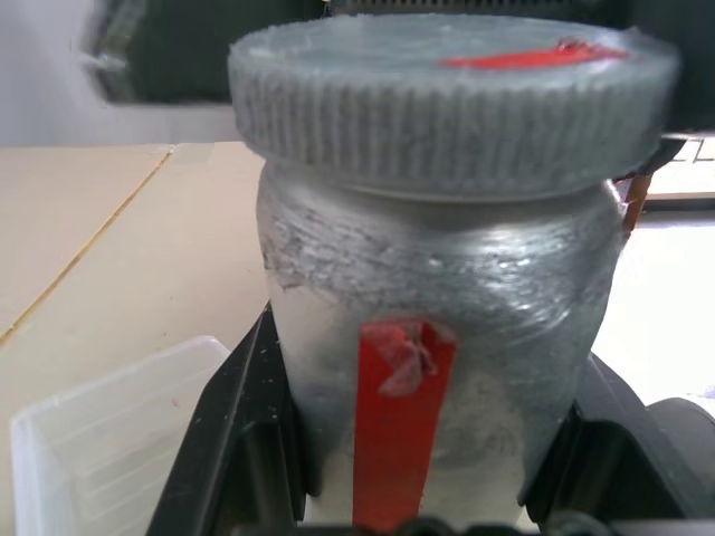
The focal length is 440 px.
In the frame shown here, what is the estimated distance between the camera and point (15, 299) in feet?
1.129

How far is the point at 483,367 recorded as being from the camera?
54 mm

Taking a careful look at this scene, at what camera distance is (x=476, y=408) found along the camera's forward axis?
55 millimetres

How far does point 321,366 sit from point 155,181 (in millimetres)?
543

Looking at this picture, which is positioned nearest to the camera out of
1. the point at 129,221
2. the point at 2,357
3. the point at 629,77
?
the point at 629,77

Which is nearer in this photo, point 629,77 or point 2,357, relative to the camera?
point 629,77

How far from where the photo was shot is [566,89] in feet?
0.143

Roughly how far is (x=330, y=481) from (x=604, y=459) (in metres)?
0.039

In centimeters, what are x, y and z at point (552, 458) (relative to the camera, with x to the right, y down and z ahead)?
(2.9, 2.8, 6.4)

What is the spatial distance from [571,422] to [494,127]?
0.043 meters

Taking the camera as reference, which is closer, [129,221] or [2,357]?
[2,357]

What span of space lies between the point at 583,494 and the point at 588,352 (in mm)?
22

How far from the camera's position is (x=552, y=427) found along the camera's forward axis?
2.38 inches

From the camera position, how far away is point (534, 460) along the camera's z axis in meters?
0.063

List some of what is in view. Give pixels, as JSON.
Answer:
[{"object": "jar", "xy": [431, 347]}]

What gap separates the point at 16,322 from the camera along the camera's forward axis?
32.2 cm

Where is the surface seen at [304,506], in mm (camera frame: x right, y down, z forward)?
(-9, 38, 70)

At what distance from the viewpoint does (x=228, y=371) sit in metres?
0.067
